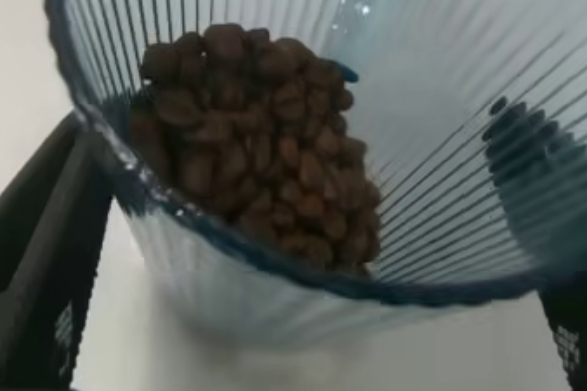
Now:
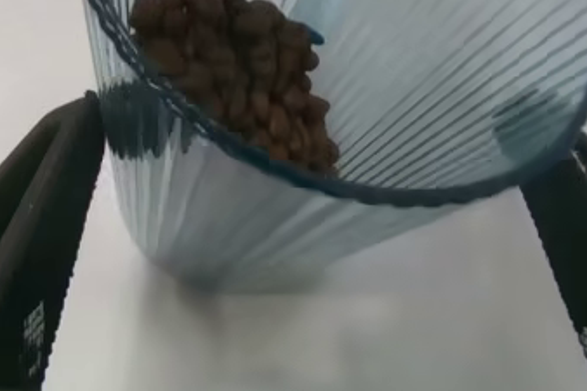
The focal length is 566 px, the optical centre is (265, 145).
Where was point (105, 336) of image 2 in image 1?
out of view
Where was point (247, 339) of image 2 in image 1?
out of view
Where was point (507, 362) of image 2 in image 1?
out of view
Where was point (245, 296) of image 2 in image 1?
[263, 347]
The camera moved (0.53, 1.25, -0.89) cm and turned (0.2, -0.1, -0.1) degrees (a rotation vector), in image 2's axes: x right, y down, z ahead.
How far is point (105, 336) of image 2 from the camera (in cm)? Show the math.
Same point in image 1: out of view, so can't triangulate
Depth by eye ≈ 15.1 cm
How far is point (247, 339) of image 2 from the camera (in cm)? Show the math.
Same point in image 1: out of view, so can't triangulate
Depth by eye ≈ 16.1 cm
